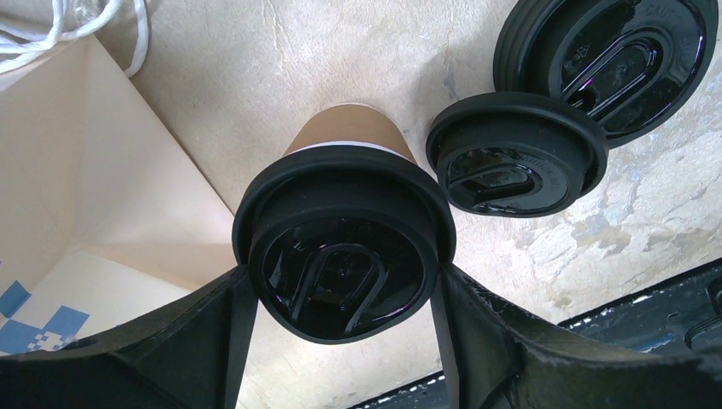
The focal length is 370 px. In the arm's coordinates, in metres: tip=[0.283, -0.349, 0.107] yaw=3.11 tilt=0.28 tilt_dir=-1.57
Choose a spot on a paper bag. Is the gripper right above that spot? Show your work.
Paper bag: at (116, 219)
Where the gripper would land: (347, 269)
Error right in the picture: about -0.124 m
Error up in the picture: about -0.007 m (measured parallel to the ground, though from here the point appears above the landing spot)
Picture right, in the arm's axes = (cos(yaw), sin(yaw)) = (cos(3.11), sin(3.11)) = (-1.000, 0.032)
Picture up, in the arm's axes = (-sin(yaw), cos(yaw)) = (-0.032, -1.000)
Move = error right * picture right + error up * picture up = -0.124 * (-1.000, 0.032) + (-0.007) * (-0.032, -1.000) = (0.124, 0.003) m
New position = tip + move = (0.283, -0.349) + (0.124, 0.003) = (0.407, -0.346) m
Length of the move = sqrt(0.124^2 + 0.003^2) = 0.124 m
Lined up (within 0.02 m)? 0.124 >= 0.02, so no
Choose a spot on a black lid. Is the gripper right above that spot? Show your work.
Black lid: at (344, 225)
Where the gripper would land: (347, 269)
Error right in the picture: about 0.000 m
Error up in the picture: about 0.028 m
Picture right, in the arm's axes = (cos(yaw), sin(yaw)) = (cos(3.11), sin(3.11)) = (-1.000, 0.032)
Picture up, in the arm's axes = (-sin(yaw), cos(yaw)) = (-0.032, -1.000)
Move = error right * picture right + error up * picture up = 0.000 * (-1.000, 0.032) + 0.028 * (-0.032, -1.000) = (-0.001, -0.028) m
New position = tip + move = (0.283, -0.349) + (-0.001, -0.028) = (0.282, -0.377) m
Length of the move = sqrt((-0.001)^2 + (-0.028)^2) = 0.028 m
Lined up (within 0.02 m)? 0.028 >= 0.02, so no
